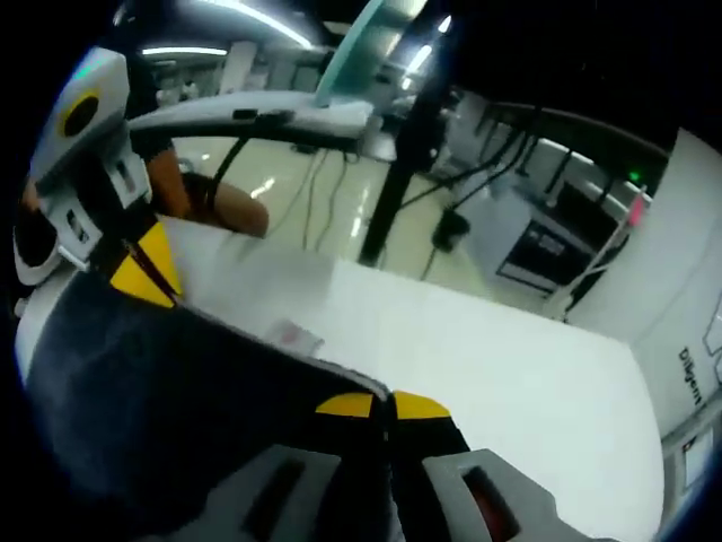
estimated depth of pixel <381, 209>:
0.339 m
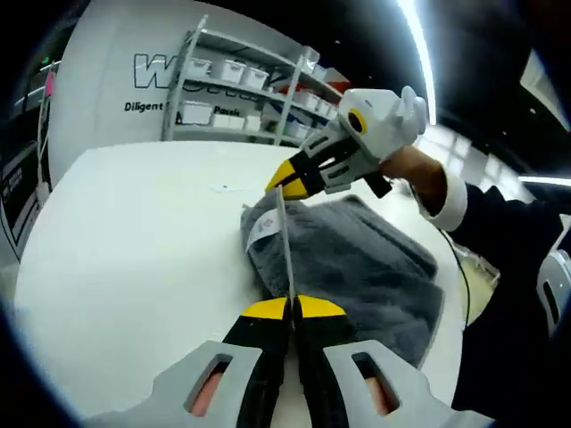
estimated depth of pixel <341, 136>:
0.203 m
